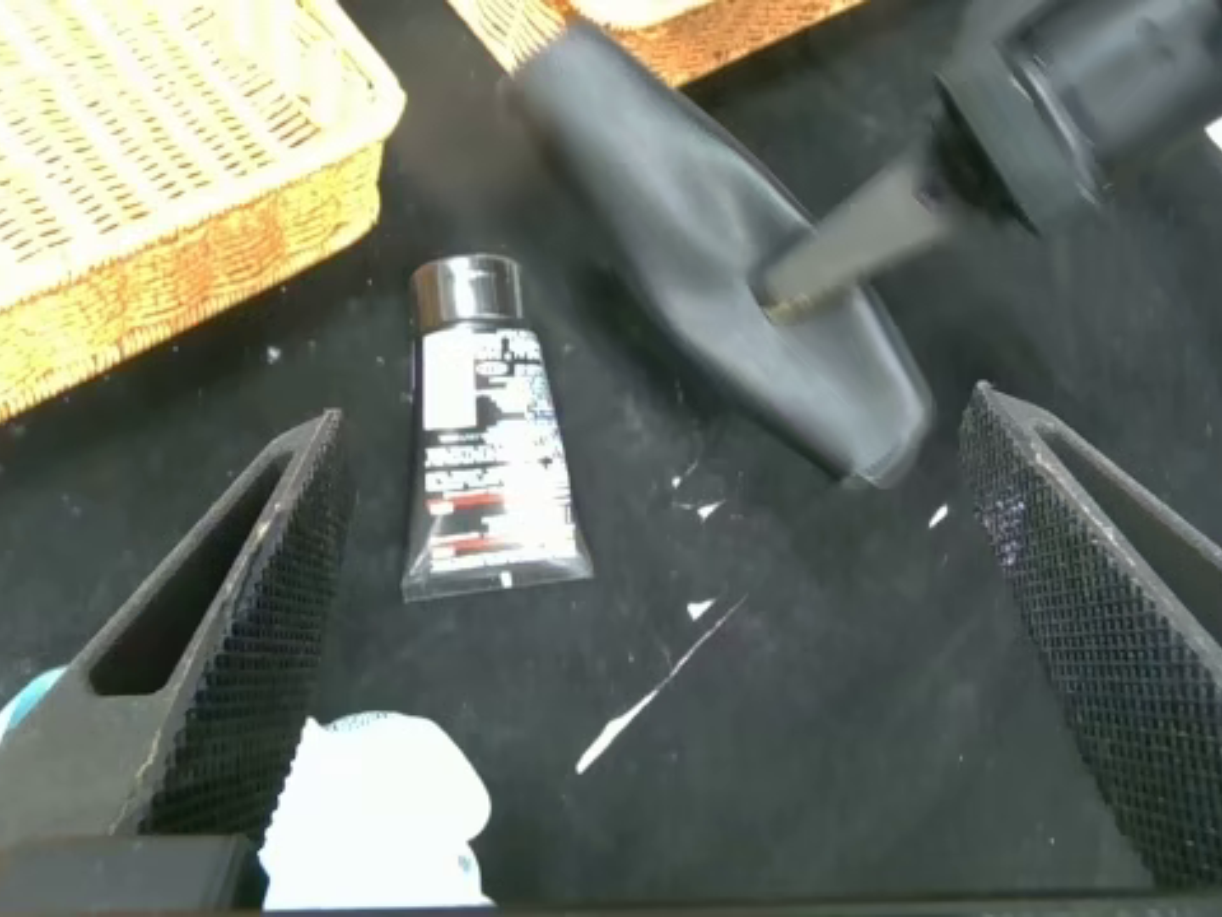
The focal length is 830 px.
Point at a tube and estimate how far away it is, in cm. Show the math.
Pixel: (495, 536)
Endpoints: (456, 259), (498, 588)
Apparent size = √((498 − 456)² + (588 − 259)²) = 332 px
Actual size ≈ 12.7 cm
Depth = focal length × actual size / apparent size = 830 × 12.7 / 332 = 31.8 cm
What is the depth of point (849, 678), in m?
0.35
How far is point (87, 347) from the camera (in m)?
0.29
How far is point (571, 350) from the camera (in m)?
0.37
